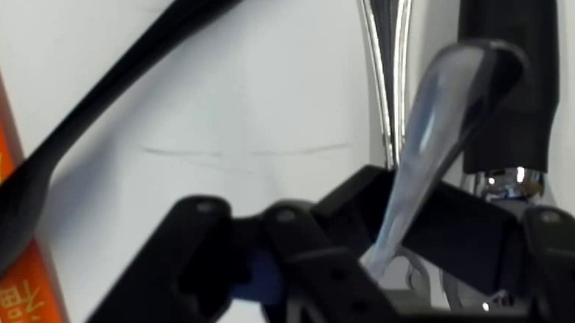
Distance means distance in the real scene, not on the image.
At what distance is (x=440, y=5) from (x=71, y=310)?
19.8cm

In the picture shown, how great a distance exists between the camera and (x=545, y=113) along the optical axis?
19.3 cm

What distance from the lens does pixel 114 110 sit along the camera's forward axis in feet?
0.721

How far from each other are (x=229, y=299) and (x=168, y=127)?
0.378 feet

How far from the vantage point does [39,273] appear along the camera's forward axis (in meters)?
0.226

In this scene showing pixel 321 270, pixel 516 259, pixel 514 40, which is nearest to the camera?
pixel 321 270

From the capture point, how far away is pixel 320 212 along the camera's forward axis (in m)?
0.138

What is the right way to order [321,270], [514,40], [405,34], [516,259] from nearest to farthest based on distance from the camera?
[321,270]
[516,259]
[514,40]
[405,34]

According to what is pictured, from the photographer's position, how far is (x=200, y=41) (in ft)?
0.706

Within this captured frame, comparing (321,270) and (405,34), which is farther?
(405,34)

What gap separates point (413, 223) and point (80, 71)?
0.475ft

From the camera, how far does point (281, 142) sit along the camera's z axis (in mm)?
222

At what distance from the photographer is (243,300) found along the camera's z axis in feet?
0.404

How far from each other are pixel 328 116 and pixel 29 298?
144mm

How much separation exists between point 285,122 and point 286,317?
12.2 cm

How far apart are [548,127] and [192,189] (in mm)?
139

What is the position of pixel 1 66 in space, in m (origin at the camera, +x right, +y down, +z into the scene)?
(-0.116, -0.039, 0.217)

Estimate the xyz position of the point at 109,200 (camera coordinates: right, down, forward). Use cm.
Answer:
(-7.4, 1.6, 22.5)

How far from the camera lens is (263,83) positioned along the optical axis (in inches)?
8.58

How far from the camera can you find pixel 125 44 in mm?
215

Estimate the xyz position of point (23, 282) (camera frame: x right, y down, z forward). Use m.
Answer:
(-0.108, 0.049, 0.224)

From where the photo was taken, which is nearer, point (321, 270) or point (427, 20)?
point (321, 270)
